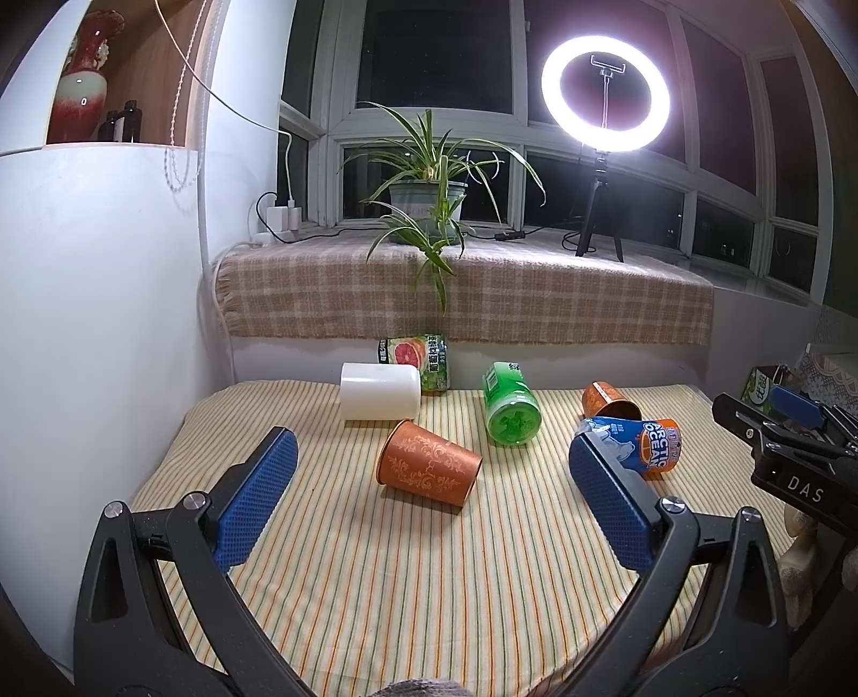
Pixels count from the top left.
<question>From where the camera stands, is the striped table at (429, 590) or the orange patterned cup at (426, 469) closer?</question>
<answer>the striped table</answer>
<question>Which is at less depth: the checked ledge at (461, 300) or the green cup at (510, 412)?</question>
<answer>The green cup is the nearer one.</answer>
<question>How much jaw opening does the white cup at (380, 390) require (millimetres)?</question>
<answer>I'd put it at 98 millimetres.</answer>
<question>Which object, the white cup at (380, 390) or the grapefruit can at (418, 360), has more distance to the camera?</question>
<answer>It would be the grapefruit can.</answer>
